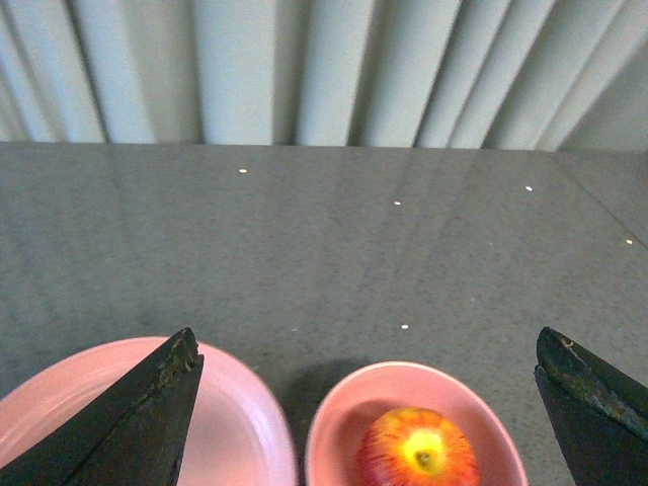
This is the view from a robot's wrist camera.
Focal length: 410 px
Measured from the gripper's fingertips, which is farther: the apple at x=412, y=448 or the plate at x=239, y=444?
The plate.

quick one: does the bowl at x=381, y=387 move right or left to get to the plate at x=239, y=444?
Left.

